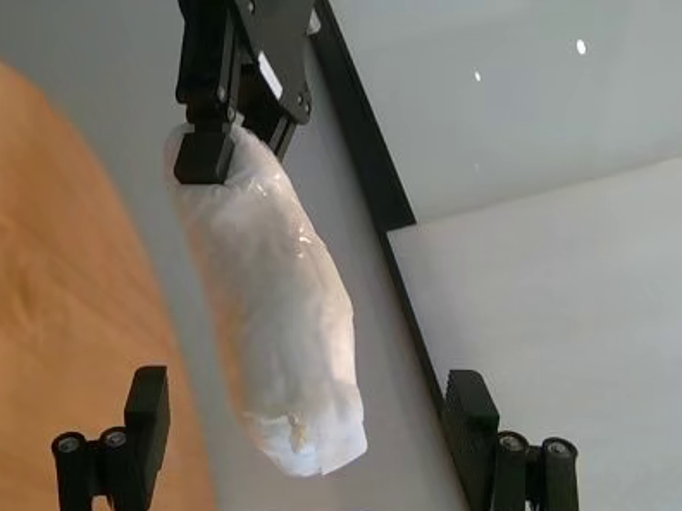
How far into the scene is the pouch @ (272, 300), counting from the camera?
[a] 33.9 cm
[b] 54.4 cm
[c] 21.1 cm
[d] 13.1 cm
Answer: [c]
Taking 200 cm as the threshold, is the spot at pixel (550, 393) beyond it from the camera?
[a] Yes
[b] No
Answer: [b]
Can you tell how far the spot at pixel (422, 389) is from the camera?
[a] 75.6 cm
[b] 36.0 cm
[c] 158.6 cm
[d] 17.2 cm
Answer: [a]
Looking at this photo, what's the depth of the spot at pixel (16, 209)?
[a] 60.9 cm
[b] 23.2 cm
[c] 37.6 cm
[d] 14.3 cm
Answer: [c]
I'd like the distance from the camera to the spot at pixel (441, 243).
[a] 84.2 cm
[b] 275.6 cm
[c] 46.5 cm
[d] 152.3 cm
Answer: [a]
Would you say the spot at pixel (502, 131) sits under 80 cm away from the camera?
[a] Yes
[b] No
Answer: [b]
